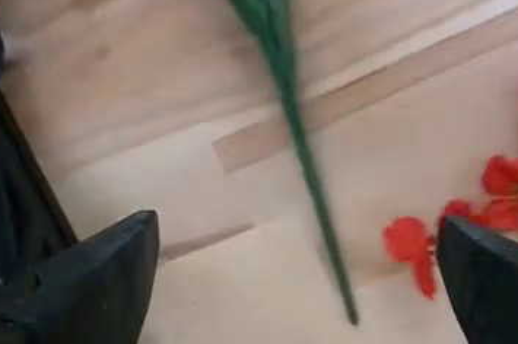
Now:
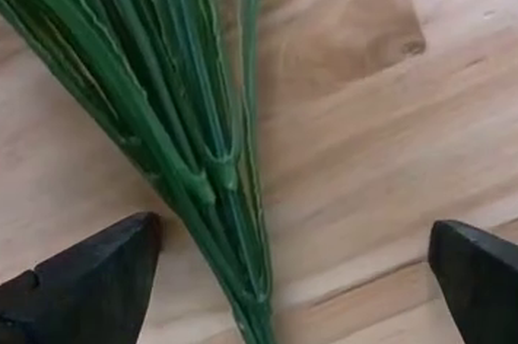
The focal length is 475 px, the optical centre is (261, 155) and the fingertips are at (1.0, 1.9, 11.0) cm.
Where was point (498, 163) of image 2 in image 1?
[419, 13]
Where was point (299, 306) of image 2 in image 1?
[315, 99]
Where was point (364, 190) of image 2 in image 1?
[346, 29]
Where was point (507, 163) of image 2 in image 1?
[422, 12]
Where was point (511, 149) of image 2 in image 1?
[425, 4]
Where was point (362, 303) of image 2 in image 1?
[349, 98]
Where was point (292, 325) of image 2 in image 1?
[311, 112]
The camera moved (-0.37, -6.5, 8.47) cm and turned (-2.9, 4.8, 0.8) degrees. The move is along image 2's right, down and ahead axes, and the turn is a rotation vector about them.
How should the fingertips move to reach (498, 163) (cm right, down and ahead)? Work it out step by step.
Same point in image 1: (419, 13)
Lens distortion: small
Without the rotation = (419, 13) rotated by (2.9, -4.8, -0.8) degrees = (376, -12)
Disparity in y = -12 - 163 = -175 px
Pixels from centre = -12 - 155 = -167 px
Depth = (focal length * move down - pixels from centre * move ahead) / disparity = (475 * (-6.5) - (-167) * 8.47) / (-175) = (-3087.5 - (-1414.49)) / (-175) = -1673.01 / (-175) = 9.6 cm
Right of the camera = (x - centre x) * depth / focal length = (498 - 261) * 9.6 / 475 = 4.8 cm
Down from the camera = (y - centre y) * depth / focal length = (163 - 155) * 9.6 / 475 = 0.2 cm
From the fingertips = (right, down, depth) - fingertips = (4.8, 0.2, 9.6) - (1.0, 1.9, 11.0) = (3.8, -1.7, -1.4) cm
Between the fingers? no
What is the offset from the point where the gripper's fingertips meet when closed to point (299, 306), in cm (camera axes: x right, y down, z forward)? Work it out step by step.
Same point in image 1: (315, 99)
Lens distortion: small
Without the rotation = (315, 99) rotated by (2.9, -4.8, -0.8) degrees = (274, 74)
Disparity in y = 74 - 306 = -232 px
Pixels from centre = 74 - 155 = -81 px
Depth = (focal length * move down - pixels from centre * move ahead) / disparity = (475 * (-6.5) - (-81) * 8.47) / (-232) = (-3087.5 - (-686.07)) / (-232) = -2401.43 / (-232) = 10.4 cm
Right of the camera = (x - centre x) * depth / focal length = (299 - 261) * 10.4 / 475 = 0.8 cm
Down from the camera = (y - centre y) * depth / focal length = (306 - 155) * 10.4 / 475 = 3.3 cm
From the fingertips = (right, down, depth) - fingertips = (0.8, 3.3, 10.4) - (1.0, 1.9, 11.0) = (-0.2, 1.4, -0.6) cm
Between the fingers? maybe
